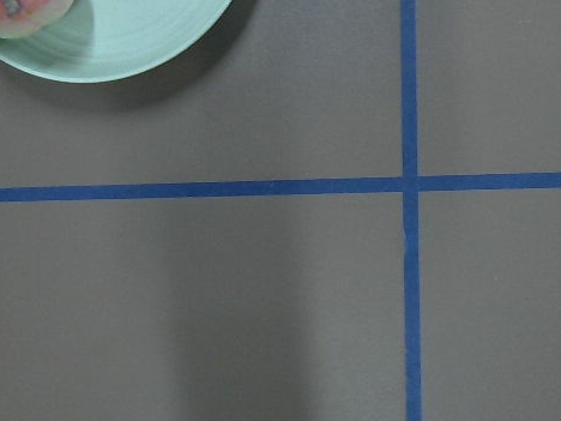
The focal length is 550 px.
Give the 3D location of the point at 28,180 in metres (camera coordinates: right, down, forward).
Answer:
(-0.181, -0.022, 0.395)

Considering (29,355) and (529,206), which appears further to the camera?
(29,355)

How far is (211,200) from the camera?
38.3 centimetres

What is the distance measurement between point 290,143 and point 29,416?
0.877ft

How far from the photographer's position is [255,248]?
1.248ft

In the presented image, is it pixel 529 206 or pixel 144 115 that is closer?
pixel 529 206

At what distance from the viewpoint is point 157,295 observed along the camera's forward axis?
387 mm

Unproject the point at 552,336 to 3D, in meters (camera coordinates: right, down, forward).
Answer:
(0.177, 0.082, 0.362)

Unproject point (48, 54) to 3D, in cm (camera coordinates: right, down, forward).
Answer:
(-15.8, -10.7, 37.4)

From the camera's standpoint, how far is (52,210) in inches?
15.51

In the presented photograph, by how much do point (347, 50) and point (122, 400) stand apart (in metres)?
0.286

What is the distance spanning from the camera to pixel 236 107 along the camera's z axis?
380mm

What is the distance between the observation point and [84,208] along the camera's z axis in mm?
392

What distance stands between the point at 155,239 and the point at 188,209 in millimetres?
32

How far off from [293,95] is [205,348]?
0.604 feet

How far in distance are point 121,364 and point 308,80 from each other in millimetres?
235

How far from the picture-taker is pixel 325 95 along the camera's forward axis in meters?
0.374

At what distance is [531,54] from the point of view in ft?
1.181

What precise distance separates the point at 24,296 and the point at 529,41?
0.389 metres

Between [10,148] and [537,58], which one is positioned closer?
[537,58]

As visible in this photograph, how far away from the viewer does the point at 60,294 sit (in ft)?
1.293
